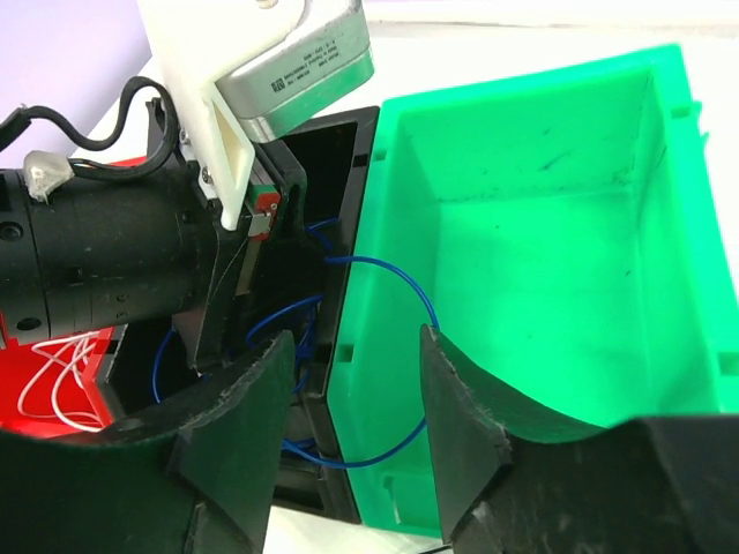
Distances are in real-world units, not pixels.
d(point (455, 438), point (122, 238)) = 0.12 meters
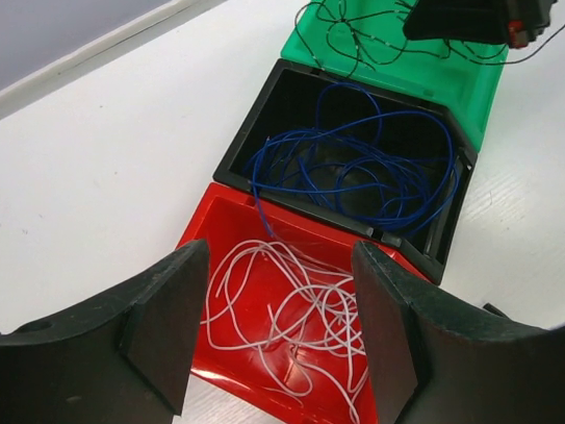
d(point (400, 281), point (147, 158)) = 0.35 meters
